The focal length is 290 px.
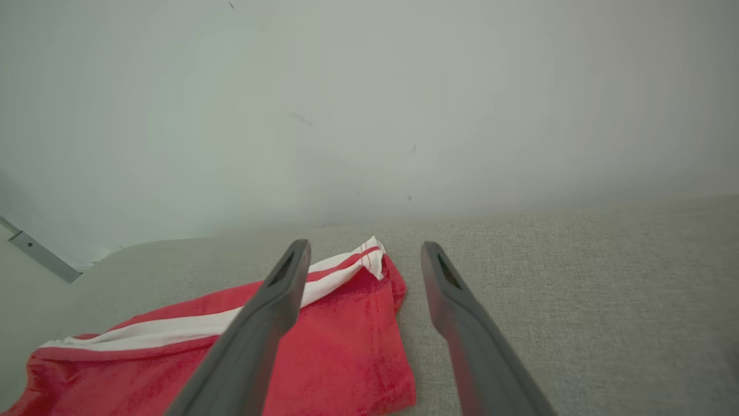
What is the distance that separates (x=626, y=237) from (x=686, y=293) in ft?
0.168

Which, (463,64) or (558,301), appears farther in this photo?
(463,64)

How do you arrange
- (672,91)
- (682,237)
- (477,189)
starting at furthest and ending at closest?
(477,189)
(672,91)
(682,237)

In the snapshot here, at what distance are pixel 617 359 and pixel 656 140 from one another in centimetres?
34.1

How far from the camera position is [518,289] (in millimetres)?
190

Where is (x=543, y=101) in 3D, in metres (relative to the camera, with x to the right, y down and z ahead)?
(0.215, -0.154, 0.345)

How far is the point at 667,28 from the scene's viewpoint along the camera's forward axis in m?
0.265

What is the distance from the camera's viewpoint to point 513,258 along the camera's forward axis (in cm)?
21.3

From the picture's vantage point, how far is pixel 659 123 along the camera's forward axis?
1.044ft

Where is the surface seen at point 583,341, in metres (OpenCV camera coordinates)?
(0.116, 0.061, 0.150)

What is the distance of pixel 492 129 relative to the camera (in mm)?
385

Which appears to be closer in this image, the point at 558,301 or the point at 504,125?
the point at 558,301

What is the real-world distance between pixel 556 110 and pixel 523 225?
8.13 inches

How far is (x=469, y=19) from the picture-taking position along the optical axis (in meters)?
0.319

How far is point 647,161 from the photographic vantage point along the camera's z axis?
0.348 metres

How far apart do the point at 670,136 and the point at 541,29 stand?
20.2 cm

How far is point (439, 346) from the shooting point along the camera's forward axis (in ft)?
0.607
